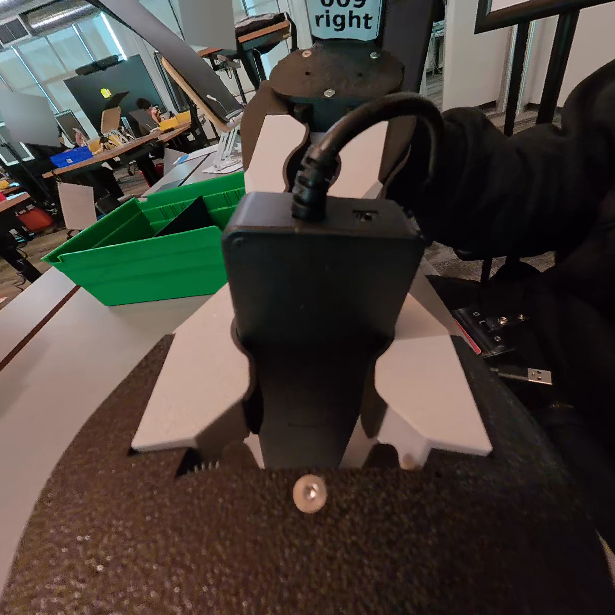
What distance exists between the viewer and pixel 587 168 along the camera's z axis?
0.26 metres

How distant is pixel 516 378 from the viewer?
205mm

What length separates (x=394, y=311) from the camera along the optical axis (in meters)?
0.08

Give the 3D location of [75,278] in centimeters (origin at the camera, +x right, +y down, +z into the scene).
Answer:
(-33.6, -4.3, 41.3)

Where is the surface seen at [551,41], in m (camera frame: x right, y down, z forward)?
(2.116, -2.311, 2.331)

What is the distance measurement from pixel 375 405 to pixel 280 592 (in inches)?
1.61

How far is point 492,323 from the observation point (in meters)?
0.30

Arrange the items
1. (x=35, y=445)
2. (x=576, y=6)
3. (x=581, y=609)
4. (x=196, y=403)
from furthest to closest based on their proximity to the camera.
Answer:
1. (x=576, y=6)
2. (x=35, y=445)
3. (x=196, y=403)
4. (x=581, y=609)

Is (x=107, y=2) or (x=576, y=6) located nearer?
(x=576, y=6)

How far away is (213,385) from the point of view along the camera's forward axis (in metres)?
0.08

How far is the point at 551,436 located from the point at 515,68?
35.10 inches

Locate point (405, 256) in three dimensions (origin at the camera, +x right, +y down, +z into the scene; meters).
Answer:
(0.023, -0.012, 0.065)

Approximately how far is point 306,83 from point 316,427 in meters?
0.18

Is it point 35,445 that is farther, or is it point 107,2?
point 107,2

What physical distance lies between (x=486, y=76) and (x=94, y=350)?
4.51 meters

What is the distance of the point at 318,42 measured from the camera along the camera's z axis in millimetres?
166

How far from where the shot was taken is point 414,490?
0.167 feet

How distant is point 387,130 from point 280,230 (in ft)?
0.38

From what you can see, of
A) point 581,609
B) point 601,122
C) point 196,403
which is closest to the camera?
point 581,609

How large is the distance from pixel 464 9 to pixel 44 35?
682.5 cm

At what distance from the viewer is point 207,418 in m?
0.07

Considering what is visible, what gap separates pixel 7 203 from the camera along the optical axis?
1.63 meters

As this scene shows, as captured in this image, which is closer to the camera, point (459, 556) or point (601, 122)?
point (459, 556)
